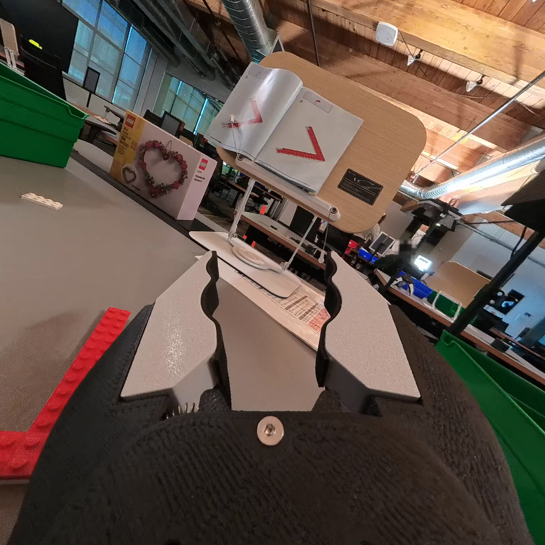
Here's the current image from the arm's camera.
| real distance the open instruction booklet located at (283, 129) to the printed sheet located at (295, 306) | 31.2cm |
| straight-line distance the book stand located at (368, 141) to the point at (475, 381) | 38.2cm |
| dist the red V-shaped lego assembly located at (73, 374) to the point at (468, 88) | 460.5cm |
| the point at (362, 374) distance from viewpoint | 6.5cm |
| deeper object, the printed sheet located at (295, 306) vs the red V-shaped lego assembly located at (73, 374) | the printed sheet |
